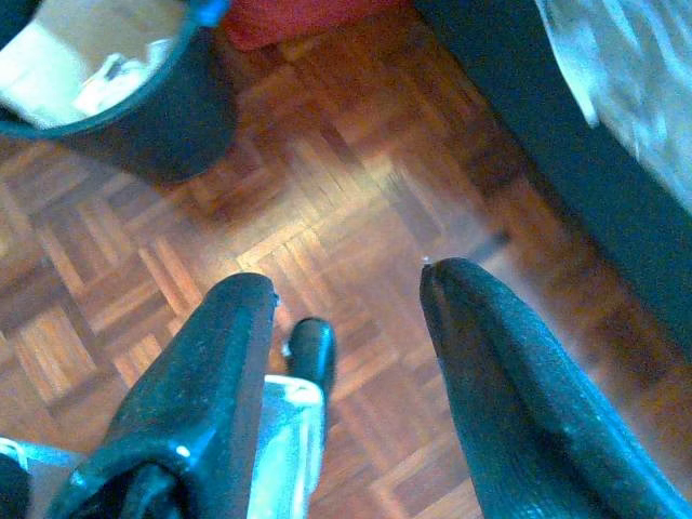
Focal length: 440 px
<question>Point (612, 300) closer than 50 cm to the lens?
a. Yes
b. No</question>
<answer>b. No</answer>
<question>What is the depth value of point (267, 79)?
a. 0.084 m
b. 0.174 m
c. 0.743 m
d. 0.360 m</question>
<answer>c. 0.743 m</answer>
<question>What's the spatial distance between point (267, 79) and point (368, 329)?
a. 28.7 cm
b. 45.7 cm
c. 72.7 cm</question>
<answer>b. 45.7 cm</answer>
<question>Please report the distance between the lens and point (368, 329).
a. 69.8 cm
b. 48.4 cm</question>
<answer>a. 69.8 cm</answer>
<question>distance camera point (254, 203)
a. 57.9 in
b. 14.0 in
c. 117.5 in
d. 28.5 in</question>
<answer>d. 28.5 in</answer>
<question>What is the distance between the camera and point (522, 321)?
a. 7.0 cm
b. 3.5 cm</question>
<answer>a. 7.0 cm</answer>
